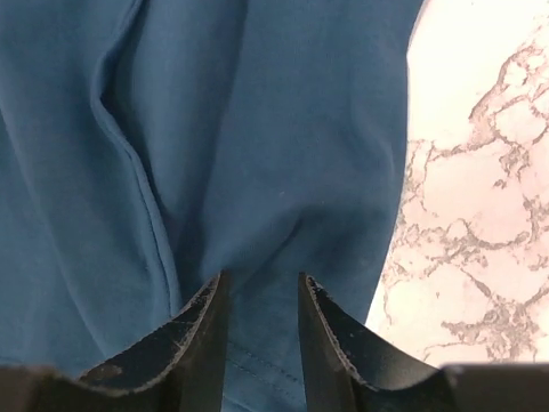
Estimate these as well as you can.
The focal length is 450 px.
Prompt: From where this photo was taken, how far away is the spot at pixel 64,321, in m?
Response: 0.167 metres

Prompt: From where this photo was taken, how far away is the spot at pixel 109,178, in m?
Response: 0.159 metres

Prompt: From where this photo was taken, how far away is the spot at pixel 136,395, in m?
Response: 0.044 metres

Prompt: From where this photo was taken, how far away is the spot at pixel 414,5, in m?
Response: 0.163 metres

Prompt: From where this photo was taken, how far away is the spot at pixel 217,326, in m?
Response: 0.103 metres

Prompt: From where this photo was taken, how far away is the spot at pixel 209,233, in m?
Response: 0.160 metres

